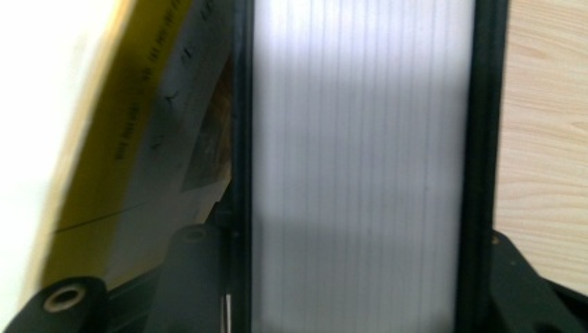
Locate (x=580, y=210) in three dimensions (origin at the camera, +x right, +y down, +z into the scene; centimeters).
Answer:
(26.5, 4.1, 27.7)

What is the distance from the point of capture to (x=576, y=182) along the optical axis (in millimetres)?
276

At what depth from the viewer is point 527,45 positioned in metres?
0.273

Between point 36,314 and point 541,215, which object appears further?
point 541,215

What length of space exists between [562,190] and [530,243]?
0.057m

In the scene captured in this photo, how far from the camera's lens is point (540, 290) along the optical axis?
57mm

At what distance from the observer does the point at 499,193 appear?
0.275 metres

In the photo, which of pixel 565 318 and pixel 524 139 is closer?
pixel 565 318

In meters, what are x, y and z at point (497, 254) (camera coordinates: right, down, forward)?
(0.045, 0.020, 0.066)

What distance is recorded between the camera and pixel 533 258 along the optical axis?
27.6 centimetres

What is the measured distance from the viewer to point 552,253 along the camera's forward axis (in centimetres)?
27.7

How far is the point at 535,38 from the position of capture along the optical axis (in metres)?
0.272

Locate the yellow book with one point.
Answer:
(139, 139)

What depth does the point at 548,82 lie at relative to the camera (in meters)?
0.274

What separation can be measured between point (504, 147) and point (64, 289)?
32.3 centimetres

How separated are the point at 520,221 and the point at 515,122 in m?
0.091

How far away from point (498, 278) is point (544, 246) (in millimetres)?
293

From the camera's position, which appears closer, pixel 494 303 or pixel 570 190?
pixel 494 303
